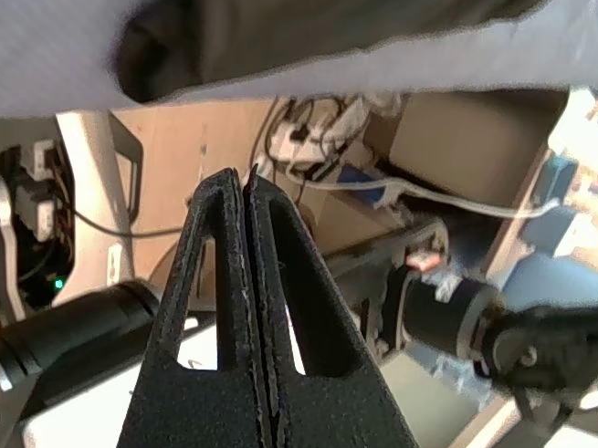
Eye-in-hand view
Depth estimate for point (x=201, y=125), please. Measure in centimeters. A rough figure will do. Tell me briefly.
The depth of point (x=201, y=125) is 122 centimeters.

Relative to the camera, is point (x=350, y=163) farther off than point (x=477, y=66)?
Yes.

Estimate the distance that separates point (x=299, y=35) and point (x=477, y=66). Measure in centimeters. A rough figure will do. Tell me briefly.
In the real scene, point (x=299, y=35) and point (x=477, y=66) are separated by 41 centimeters, point to point.

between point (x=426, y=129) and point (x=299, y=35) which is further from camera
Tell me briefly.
Of point (x=426, y=129) and point (x=299, y=35), the one farther from the camera is point (x=426, y=129).

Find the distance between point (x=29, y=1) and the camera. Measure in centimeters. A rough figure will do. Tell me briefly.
The depth of point (x=29, y=1) is 29 centimeters.

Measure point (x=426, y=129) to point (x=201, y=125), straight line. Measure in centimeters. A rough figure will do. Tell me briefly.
The vector from point (x=426, y=129) to point (x=201, y=125) has a length of 67 centimeters.

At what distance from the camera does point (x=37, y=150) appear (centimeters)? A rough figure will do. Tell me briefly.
The distance from the camera to point (x=37, y=150) is 78 centimeters.

